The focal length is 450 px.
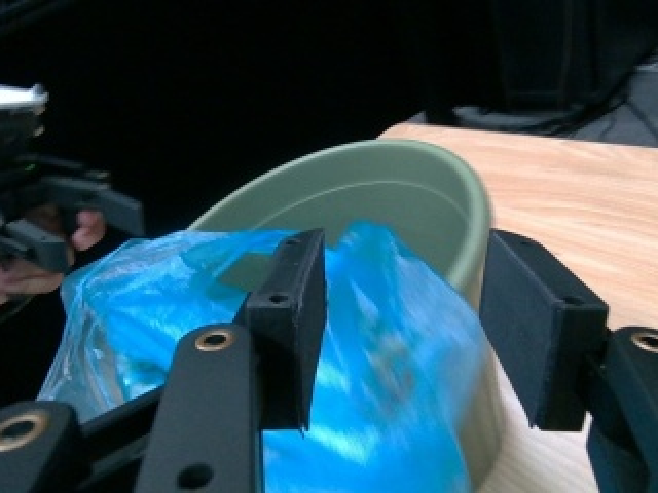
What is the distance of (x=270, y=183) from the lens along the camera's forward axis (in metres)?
0.34

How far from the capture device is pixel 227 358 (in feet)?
0.21

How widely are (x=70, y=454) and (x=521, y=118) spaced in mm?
1888

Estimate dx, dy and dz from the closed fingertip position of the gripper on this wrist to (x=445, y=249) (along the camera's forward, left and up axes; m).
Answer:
(0.185, -0.061, 0.004)

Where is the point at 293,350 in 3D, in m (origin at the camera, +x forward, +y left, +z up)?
(0.074, 0.006, -0.017)

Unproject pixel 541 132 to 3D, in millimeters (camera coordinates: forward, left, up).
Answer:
(1626, -803, 431)

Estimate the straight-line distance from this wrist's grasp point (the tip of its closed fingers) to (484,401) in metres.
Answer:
0.19

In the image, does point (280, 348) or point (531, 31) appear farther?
point (531, 31)

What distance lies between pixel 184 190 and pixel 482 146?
893 mm

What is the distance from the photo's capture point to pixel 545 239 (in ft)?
1.45

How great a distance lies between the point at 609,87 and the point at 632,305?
1.54 m

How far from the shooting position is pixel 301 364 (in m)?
0.08

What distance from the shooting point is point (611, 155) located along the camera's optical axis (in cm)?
49.5

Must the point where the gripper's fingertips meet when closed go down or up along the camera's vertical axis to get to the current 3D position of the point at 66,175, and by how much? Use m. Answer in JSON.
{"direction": "up", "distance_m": 0.061}

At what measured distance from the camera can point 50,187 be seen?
340 mm

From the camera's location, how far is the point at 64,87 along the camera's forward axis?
103.0 centimetres

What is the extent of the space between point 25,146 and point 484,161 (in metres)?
0.50

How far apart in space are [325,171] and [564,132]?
158.1 cm

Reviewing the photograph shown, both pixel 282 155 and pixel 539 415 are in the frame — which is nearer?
pixel 539 415

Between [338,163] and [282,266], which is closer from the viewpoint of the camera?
[282,266]

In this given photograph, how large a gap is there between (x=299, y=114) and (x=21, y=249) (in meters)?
1.23

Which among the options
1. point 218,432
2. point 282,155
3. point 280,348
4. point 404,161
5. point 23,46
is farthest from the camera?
point 282,155

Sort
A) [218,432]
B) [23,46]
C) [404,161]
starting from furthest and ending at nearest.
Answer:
[23,46]
[404,161]
[218,432]

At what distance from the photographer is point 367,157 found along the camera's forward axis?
0.32m

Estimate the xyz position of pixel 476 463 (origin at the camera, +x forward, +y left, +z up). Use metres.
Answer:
(0.282, -0.095, -0.141)

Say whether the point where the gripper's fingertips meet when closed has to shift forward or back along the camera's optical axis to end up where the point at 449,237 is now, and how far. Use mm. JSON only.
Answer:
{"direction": "forward", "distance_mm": 174}

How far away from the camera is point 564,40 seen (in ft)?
4.57
